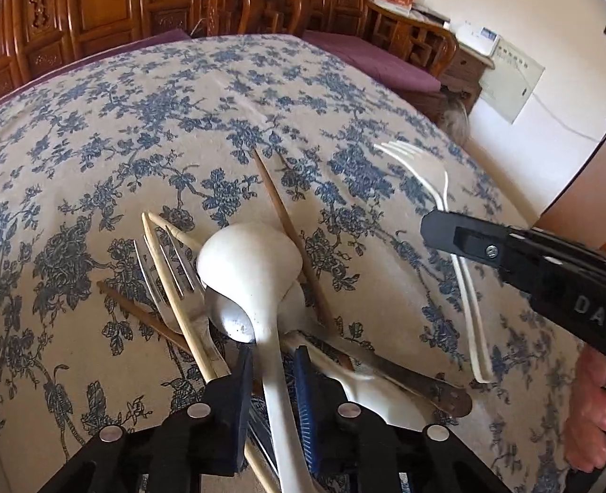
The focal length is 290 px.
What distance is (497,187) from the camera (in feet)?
0.996

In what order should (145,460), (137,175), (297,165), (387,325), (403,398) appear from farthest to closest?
(297,165) > (137,175) > (387,325) > (403,398) > (145,460)

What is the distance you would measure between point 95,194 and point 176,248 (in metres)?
0.088

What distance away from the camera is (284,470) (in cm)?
8.0

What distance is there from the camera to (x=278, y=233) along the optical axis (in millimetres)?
150

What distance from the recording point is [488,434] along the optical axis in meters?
0.127

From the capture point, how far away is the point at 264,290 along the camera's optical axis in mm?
128

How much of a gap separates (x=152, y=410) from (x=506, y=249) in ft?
0.570

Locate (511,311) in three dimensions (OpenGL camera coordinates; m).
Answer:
(0.172, -0.046, -0.189)

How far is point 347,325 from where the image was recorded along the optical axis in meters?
0.153

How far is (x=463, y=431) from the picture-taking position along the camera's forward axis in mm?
127

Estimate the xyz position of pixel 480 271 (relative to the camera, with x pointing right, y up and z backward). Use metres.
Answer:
(0.144, -0.016, -0.204)

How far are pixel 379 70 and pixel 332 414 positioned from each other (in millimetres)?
941

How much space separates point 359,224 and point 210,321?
0.381 ft

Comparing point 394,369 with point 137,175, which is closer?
point 394,369

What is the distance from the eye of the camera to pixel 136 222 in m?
0.163

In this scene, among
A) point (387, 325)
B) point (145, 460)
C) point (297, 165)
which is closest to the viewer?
point (145, 460)

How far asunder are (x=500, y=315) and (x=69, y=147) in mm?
399

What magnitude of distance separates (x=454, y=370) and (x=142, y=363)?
0.576 ft

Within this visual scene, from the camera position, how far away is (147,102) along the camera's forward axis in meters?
0.254

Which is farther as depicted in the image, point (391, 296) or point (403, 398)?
point (391, 296)

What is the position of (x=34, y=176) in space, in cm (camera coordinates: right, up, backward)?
(-23.2, 7.4, -17.0)

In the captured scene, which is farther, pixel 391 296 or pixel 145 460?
pixel 391 296
